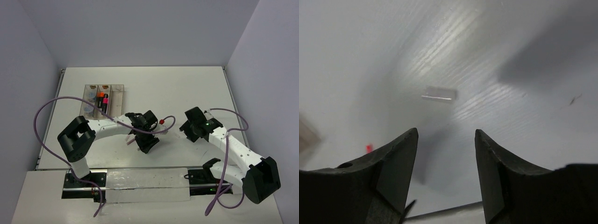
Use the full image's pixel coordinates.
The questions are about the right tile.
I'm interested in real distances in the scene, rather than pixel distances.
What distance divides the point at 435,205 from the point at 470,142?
0.187m

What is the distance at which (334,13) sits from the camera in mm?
215

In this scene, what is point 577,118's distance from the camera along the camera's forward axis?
0.570ft

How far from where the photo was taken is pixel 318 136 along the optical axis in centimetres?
38.0

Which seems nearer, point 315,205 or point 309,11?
point 315,205

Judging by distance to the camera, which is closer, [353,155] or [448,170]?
[448,170]

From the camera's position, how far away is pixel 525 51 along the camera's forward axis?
0.530 ft

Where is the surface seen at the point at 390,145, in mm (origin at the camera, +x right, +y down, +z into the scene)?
(-35, 20, 105)

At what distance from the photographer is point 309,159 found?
46.1 cm

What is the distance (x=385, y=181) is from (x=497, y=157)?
0.174 ft

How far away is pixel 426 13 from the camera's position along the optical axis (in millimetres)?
176

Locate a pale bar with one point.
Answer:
(439, 93)

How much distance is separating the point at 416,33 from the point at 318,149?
386 millimetres

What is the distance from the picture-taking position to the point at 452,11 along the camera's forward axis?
0.167 meters

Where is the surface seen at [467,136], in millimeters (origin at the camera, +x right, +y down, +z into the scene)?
(19, 32, 234)

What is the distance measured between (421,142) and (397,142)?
0.164m

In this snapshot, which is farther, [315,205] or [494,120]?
[494,120]

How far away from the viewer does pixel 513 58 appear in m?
0.168
